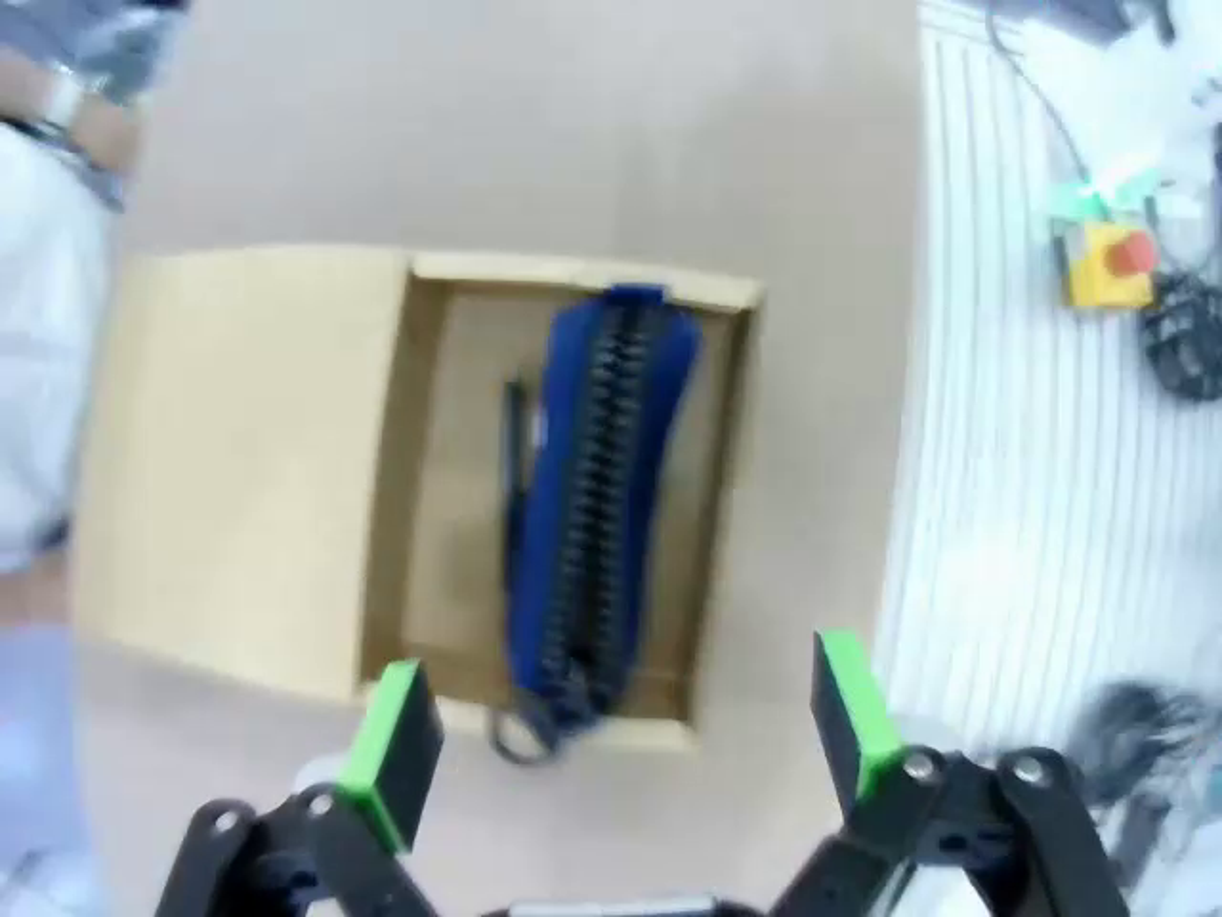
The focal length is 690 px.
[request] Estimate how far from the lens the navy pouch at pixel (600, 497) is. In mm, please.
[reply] 311mm.
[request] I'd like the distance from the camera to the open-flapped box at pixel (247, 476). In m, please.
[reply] 0.337m.
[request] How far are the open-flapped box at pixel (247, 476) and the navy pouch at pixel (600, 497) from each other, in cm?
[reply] 19.3cm.
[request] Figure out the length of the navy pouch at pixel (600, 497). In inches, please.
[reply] 8.6in.
